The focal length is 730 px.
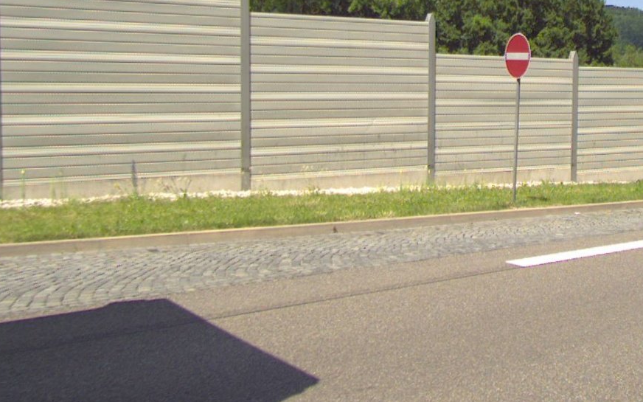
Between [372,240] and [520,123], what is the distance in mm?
7904

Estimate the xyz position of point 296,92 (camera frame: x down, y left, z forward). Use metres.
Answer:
(-2.00, 0.46, 14.08)

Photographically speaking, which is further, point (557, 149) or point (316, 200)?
point (557, 149)

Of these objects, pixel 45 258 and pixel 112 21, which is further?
pixel 112 21

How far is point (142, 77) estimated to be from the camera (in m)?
13.0

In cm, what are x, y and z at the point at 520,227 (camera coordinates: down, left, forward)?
(39, -296, 1067)

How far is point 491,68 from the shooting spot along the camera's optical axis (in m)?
15.7

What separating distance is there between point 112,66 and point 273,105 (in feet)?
9.46

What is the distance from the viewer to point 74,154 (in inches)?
505

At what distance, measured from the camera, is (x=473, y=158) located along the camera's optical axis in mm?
15817

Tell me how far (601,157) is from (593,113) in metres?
1.09

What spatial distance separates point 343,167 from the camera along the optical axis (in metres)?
14.7

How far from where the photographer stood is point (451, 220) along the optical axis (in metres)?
11.1

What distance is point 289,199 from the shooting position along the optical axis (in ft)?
41.3

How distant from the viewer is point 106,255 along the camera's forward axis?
855cm

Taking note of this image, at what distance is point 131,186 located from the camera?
13146mm

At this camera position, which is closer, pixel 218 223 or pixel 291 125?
pixel 218 223

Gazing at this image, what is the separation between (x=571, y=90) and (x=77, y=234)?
11856 millimetres

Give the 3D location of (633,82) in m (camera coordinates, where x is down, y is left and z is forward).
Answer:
(-2.82, -7.79, 17.30)

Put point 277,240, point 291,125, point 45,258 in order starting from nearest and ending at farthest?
1. point 45,258
2. point 277,240
3. point 291,125

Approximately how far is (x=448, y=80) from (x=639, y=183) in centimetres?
504

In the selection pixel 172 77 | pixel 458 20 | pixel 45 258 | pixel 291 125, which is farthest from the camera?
pixel 458 20

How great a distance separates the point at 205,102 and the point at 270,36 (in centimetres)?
169
